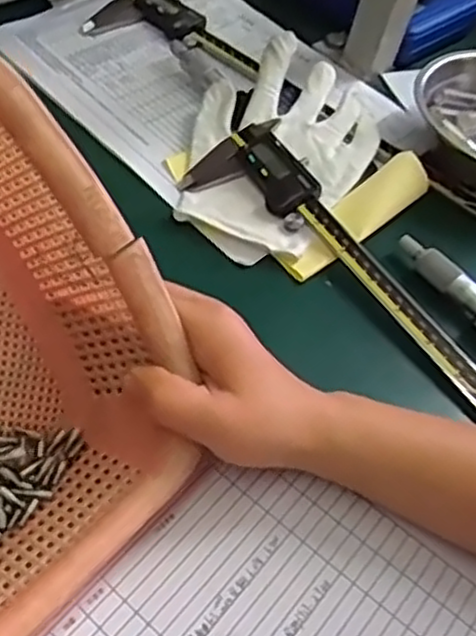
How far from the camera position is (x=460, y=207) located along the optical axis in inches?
20.65

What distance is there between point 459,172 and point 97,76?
273mm

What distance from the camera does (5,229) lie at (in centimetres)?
34.3

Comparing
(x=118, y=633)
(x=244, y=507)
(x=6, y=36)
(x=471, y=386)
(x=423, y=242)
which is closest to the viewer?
(x=118, y=633)

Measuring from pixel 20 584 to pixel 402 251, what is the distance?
30.4 cm

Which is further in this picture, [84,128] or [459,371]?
[84,128]

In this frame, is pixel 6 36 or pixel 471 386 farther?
pixel 6 36

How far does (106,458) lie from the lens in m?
0.35

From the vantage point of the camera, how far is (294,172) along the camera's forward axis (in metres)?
0.48

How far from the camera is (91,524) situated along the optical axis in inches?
12.39

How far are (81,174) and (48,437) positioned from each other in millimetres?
135

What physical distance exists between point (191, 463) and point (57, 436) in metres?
0.08

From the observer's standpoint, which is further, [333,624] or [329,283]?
[329,283]

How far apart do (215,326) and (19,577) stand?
0.13 meters

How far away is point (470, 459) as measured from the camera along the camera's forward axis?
341 mm

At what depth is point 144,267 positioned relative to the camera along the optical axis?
0.32 meters

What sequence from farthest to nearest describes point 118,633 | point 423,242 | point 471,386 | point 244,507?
point 423,242
point 471,386
point 244,507
point 118,633

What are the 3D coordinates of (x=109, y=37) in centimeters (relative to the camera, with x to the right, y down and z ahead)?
(-10.3, -22.5, 58.8)

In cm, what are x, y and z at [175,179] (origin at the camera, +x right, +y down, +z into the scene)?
(-4.2, -9.3, 49.7)

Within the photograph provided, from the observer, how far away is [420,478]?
343 mm

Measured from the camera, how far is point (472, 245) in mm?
508

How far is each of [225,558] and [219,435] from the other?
0.214 ft

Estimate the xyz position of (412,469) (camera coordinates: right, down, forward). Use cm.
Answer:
(7.7, 6.8, 34.2)
